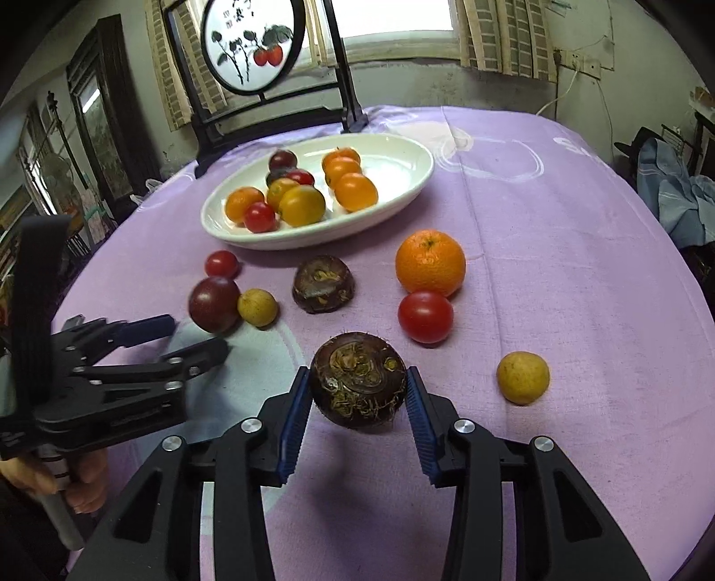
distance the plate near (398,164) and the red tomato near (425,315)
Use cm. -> approximately 23.1 cm
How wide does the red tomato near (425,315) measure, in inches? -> approximately 1.2 in
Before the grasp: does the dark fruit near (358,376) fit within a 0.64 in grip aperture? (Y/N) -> N
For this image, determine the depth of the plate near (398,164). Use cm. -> approximately 29.5 cm
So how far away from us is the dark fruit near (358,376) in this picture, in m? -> approximately 0.104 m
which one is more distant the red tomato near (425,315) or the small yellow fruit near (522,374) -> the red tomato
